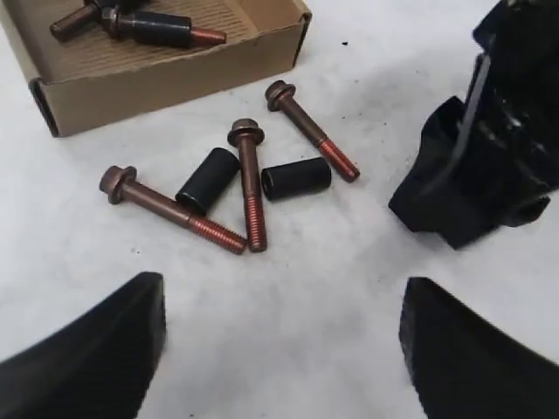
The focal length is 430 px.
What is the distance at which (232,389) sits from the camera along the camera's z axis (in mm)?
175

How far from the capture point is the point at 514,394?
0.068 metres

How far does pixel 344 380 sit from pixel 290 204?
0.286ft

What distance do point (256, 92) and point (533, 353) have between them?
8.47 inches

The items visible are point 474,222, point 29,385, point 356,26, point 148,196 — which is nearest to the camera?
point 29,385

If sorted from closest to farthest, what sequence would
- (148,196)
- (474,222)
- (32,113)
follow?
(474,222) < (148,196) < (32,113)

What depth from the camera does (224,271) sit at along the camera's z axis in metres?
0.201

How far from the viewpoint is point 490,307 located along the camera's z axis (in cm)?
21.3

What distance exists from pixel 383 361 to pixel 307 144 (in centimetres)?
12.2

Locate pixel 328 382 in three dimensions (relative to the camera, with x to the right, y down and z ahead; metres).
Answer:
(0.020, 0.080, 0.182)

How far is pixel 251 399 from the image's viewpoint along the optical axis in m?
0.174

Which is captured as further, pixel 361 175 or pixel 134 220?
pixel 361 175

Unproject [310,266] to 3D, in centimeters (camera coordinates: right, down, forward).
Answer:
(1.5, 3.7, 20.9)

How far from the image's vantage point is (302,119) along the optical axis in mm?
248

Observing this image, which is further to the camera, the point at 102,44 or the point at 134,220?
the point at 102,44

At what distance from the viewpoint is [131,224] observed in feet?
0.676

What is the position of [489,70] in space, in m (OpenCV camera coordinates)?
(0.075, -0.043, 0.156)

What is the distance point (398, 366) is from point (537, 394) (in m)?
0.133

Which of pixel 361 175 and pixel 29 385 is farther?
pixel 361 175

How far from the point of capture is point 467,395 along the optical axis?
84 mm

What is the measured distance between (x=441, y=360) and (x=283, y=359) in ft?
0.331

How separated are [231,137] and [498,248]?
155 mm

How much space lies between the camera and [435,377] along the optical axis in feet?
0.323
